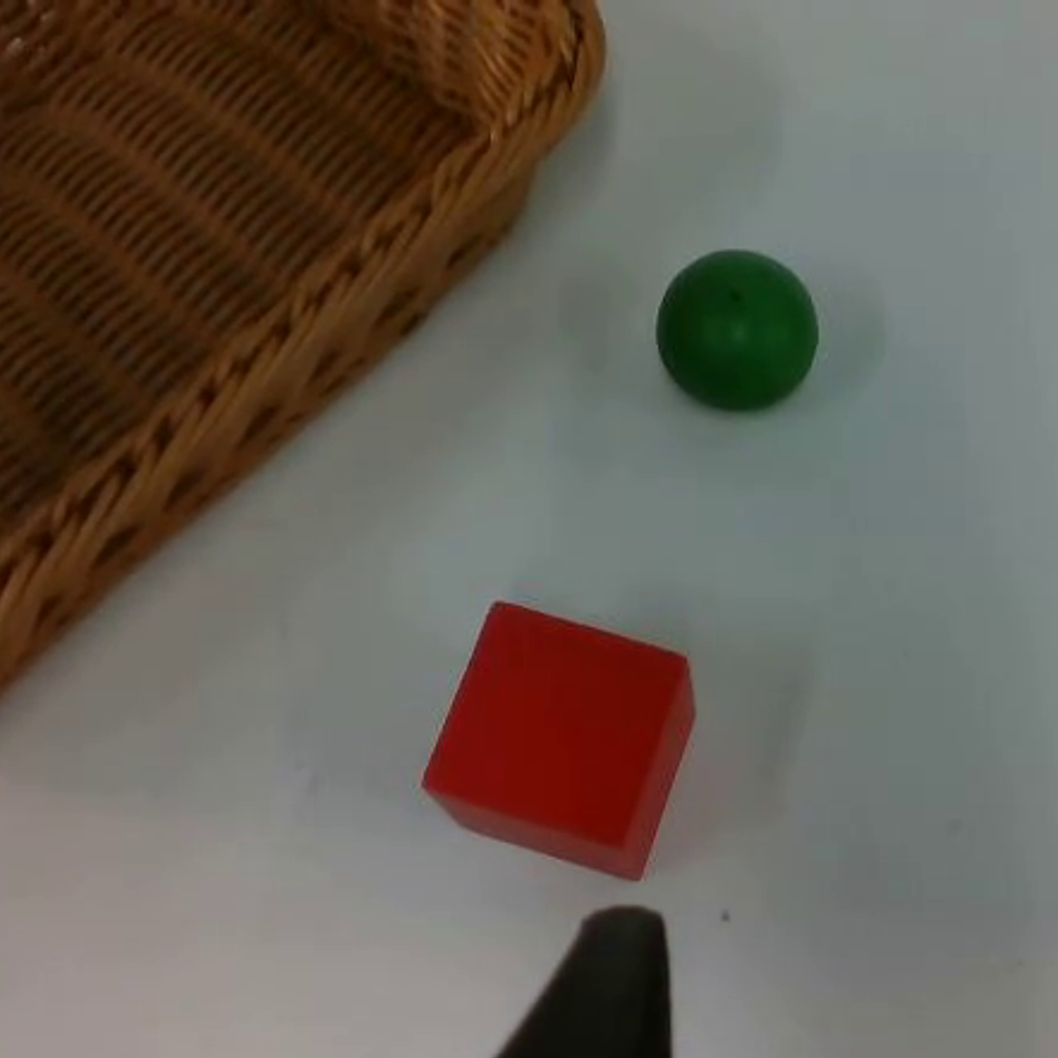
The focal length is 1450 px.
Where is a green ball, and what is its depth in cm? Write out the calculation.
Position in the image: (738, 329)
Edges: (657, 331), (817, 331)
Size in pixels = 817 - 657 = 160 px
Real size ≈ 4.4 cm
Depth = focal length × real size / size in pixels = 1450 × 4.4 / 160 = 39.9 cm
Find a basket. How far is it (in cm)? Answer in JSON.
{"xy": [233, 192], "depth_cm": 42.9}
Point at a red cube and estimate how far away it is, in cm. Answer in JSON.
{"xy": [568, 728], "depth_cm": 33.8}
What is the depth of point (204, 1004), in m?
0.365
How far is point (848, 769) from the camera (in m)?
0.384
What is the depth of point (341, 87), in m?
0.443
